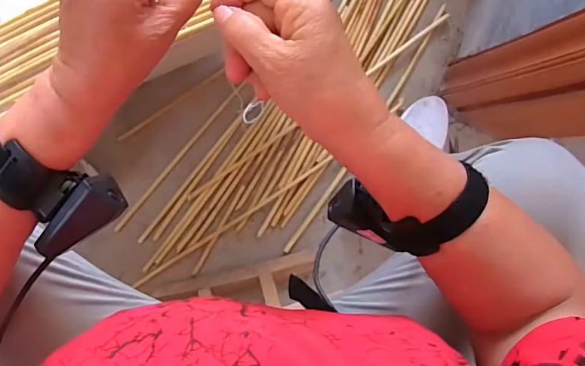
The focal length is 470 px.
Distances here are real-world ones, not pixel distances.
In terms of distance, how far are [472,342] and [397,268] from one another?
134mm

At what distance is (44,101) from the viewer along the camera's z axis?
0.24 m

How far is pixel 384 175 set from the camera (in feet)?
0.89

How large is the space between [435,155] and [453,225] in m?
0.05

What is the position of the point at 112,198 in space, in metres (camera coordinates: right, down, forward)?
(-0.114, 0.012, 0.282)

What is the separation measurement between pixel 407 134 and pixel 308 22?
0.283ft

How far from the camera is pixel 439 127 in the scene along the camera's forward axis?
2.552 ft

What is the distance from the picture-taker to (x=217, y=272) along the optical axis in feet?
2.55

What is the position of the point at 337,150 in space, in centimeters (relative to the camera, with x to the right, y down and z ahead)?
(2.7, -1.8, 27.1)

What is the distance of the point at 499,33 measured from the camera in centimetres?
67.6

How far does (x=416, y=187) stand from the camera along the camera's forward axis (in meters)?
0.27

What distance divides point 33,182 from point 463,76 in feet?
2.34

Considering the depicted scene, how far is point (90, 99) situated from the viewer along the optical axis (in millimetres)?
242

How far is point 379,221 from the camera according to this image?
1.028 feet

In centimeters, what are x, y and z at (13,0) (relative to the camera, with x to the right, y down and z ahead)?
(-35.4, -23.0, 48.4)

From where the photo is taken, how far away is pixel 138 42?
237 millimetres
